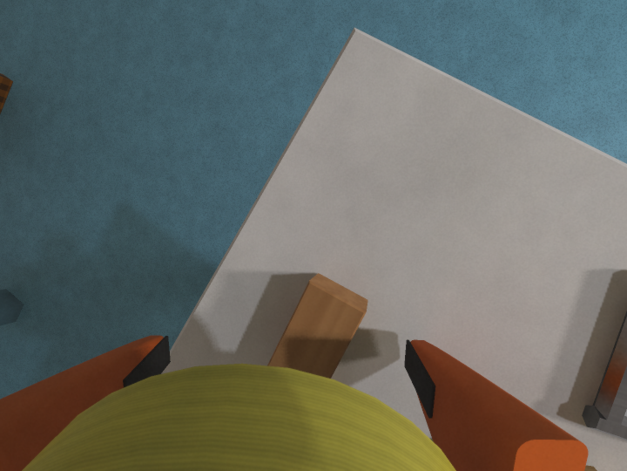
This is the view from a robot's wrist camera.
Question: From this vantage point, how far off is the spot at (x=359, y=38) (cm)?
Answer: approx. 11.7 cm

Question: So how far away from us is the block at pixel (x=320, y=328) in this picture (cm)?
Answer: approx. 10.6 cm

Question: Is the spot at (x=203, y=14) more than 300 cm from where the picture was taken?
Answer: nope

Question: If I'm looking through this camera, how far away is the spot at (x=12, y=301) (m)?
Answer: approx. 1.260 m

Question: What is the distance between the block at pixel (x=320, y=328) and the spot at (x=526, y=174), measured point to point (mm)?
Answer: approx. 93 mm

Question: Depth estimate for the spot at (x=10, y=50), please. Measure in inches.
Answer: approx. 48.9 in

